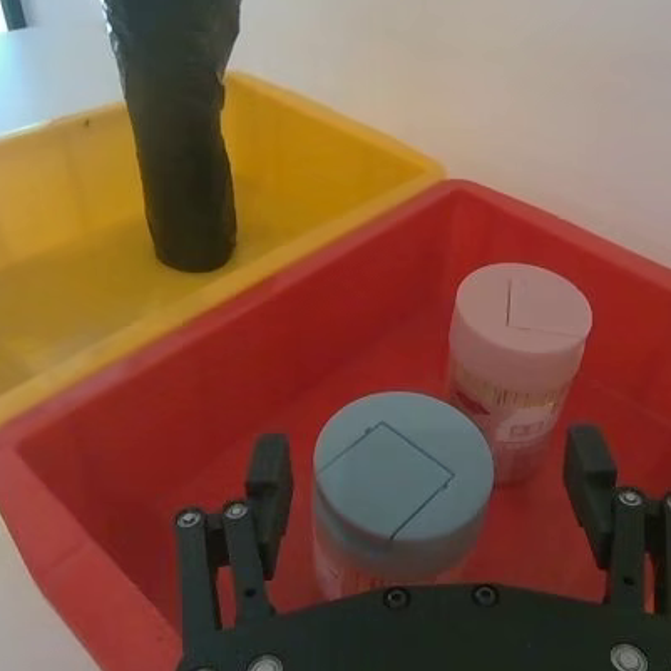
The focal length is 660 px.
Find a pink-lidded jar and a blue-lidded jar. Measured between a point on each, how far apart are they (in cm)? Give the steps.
Pink-lidded jar: pixel (517, 352), depth: about 21.8 cm
Blue-lidded jar: pixel (400, 491), depth: about 16.9 cm
Gap across the image: about 5.0 cm
Depth gap = 21.8 - 16.9 = 4.9 cm
Distance = sqrt(gap across the image^2 + depth gap^2) = sqrt(5.0^2 + 4.9^2) = 7.0 cm
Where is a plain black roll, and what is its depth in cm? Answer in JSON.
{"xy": [188, 99], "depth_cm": 29.7}
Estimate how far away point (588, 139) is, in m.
0.36
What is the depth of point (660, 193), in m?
0.34
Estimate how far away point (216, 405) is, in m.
0.25
